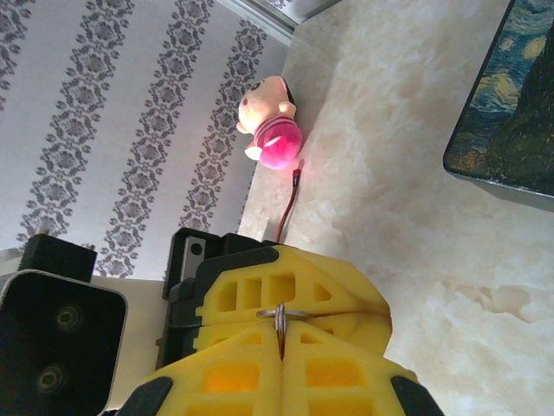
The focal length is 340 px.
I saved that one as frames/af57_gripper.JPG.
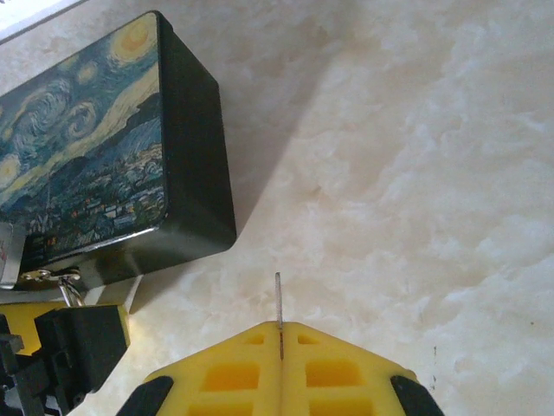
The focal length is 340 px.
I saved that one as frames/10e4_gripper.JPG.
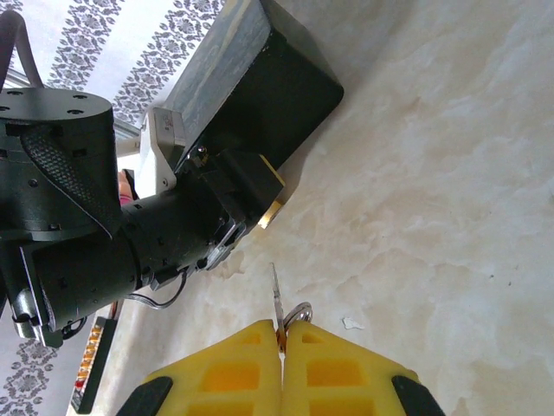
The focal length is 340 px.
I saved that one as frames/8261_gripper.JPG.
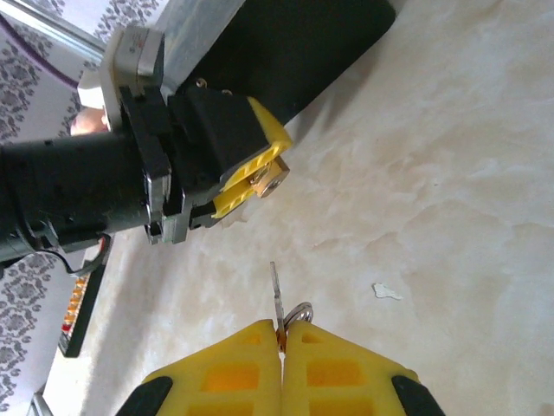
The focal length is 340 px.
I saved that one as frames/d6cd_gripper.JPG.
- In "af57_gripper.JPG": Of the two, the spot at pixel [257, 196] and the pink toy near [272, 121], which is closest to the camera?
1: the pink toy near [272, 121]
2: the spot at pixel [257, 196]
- 1
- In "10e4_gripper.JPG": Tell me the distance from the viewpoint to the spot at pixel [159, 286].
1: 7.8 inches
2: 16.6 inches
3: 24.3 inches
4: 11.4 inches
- 4
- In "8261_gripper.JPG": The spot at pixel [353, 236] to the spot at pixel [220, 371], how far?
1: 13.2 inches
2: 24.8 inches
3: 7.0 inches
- 3
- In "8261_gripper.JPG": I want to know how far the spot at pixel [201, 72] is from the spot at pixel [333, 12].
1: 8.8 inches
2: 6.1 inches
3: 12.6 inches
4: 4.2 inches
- 2
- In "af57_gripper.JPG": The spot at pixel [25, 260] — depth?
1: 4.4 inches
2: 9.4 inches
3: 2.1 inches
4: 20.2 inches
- 1
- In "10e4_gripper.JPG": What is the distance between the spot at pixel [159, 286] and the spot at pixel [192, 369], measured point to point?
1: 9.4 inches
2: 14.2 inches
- 1
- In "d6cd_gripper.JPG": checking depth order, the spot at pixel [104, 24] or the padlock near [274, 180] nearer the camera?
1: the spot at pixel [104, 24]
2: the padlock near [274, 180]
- 2
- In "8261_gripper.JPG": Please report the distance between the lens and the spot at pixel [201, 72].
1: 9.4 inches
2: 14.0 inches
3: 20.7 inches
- 2
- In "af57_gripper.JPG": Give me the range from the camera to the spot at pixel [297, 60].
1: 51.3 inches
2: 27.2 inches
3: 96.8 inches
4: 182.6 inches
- 2
